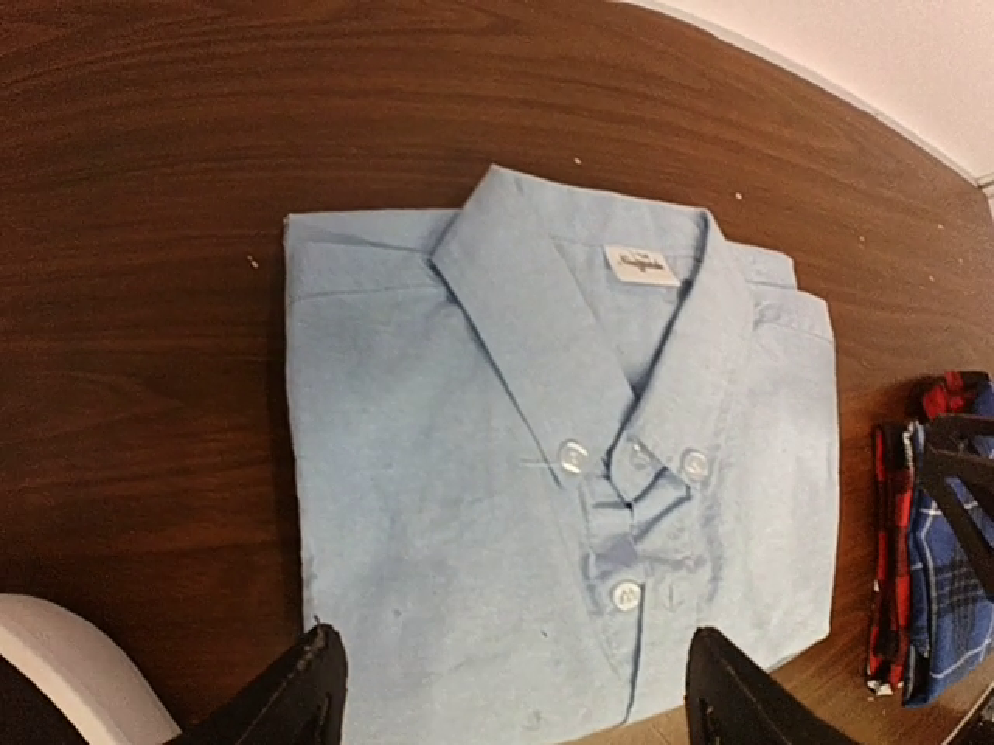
- pixel of the blue shirt: column 559, row 467
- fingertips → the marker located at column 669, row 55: Not in the image
